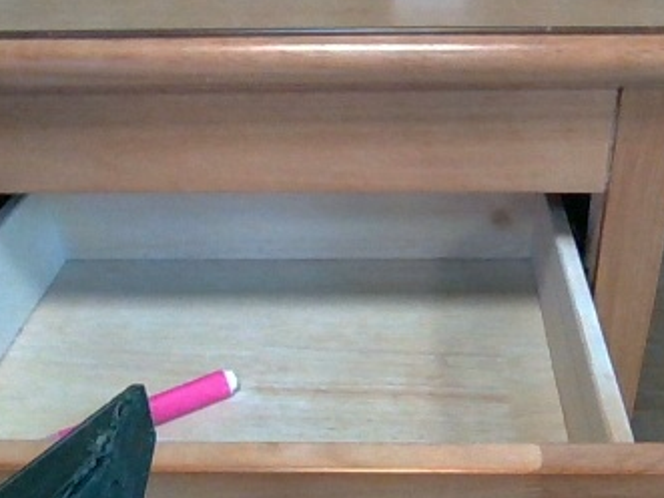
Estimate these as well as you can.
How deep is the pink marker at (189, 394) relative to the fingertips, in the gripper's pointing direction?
Counting only the direction the gripper points, the pink marker at (189, 394) is ahead of the jaw tips by 0.25 m.

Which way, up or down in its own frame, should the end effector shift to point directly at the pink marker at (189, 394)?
In the tool frame, the vertical direction toward the pink marker at (189, 394) is down.

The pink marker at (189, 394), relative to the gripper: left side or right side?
The side of the gripper that the pink marker at (189, 394) is on is the left.

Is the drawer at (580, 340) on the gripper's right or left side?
The lateral correction needed for the drawer at (580, 340) is to the right.

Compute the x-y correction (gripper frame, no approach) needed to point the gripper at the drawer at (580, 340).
The sideways and vertical offset from the gripper's axis to the drawer at (580, 340) is 0.08 m to the right and 0.17 m down.

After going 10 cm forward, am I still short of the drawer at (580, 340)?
Yep

